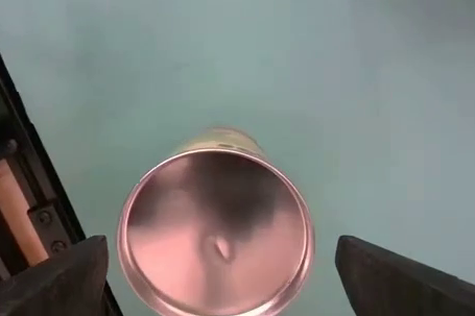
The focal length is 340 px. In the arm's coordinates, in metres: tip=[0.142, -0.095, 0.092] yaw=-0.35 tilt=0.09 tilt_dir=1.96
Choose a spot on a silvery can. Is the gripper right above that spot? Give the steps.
Silvery can: pixel (216, 240)
Spot straight below the gripper: (223, 238)
Error right in the image ≈ -0.002 m
Error up in the image ≈ -0.001 m
Image right, in the arm's axes = (cos(yaw), sin(yaw)) = (cos(-0.35), sin(-0.35)) = (0.939, -0.343)
Image up, in the arm's axes = (-sin(yaw), cos(yaw)) = (0.343, 0.939)
Move = error right × image right + error up × image up = -0.002 × (0.939, -0.343) + (-0.001) × (0.343, 0.939) = (-0.002, 0.000) m
Target = tip + move = (0.142, -0.095) + (-0.002, 0.000) = (0.140, -0.095) m
Length of the move = √((-0.002)² + 0.000²) = 0.002 m
Lined up (within 0.02 m)? 0.002 < 0.02, so yes
